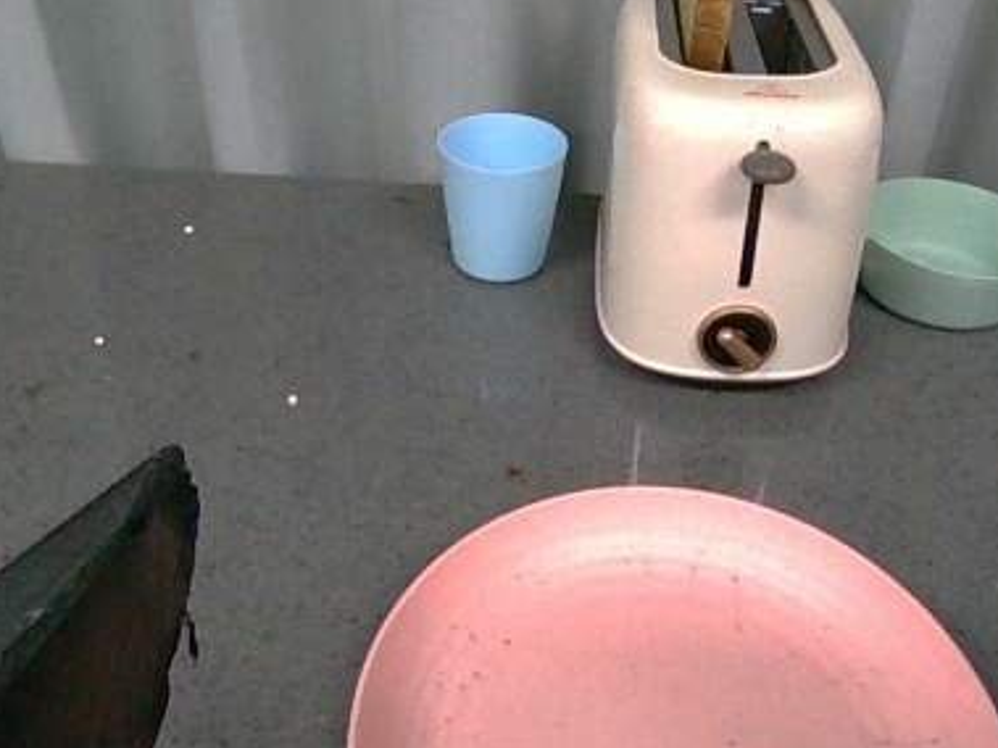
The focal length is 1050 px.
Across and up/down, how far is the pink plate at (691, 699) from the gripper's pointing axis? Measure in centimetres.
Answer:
Move 5 centimetres to the right and 27 centimetres down.
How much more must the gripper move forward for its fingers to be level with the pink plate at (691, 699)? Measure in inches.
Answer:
7 inches or so.
